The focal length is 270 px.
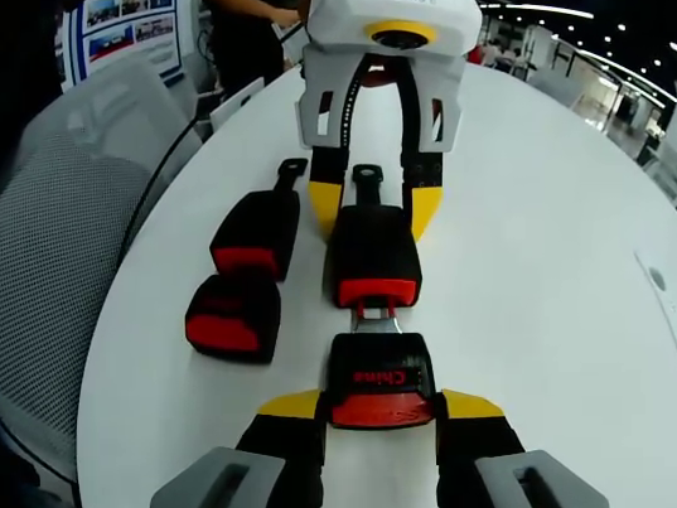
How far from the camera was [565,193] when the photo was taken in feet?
0.812

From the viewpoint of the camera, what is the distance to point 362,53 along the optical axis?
11.6 centimetres

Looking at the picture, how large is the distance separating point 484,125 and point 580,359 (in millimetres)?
396

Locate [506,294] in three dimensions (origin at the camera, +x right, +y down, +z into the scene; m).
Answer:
(0.118, 0.028, 0.161)

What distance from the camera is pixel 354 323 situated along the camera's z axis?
0.147 metres

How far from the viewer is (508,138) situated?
0.342m

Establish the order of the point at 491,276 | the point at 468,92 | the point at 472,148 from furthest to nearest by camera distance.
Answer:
the point at 468,92 > the point at 472,148 > the point at 491,276

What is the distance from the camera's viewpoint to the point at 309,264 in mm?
185

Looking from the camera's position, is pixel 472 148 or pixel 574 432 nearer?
pixel 574 432

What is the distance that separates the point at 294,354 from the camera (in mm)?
143

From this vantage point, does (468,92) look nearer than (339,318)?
No

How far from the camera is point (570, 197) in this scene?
0.799ft

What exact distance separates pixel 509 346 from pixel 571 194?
0.267 metres

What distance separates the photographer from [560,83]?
854 mm

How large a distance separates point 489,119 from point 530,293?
39.6cm

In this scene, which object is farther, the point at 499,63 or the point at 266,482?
the point at 499,63

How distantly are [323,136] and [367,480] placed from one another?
7.42 inches

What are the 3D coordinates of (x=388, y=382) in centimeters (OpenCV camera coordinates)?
(2.0, 5.4, 10.2)

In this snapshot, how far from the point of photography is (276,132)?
1.095 ft

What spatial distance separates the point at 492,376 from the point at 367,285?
0.093 m

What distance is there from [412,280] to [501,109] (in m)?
0.569

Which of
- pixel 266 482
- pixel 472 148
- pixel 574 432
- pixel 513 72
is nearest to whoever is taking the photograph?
pixel 266 482

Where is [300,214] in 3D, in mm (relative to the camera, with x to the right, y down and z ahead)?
(-31, -32, 218)
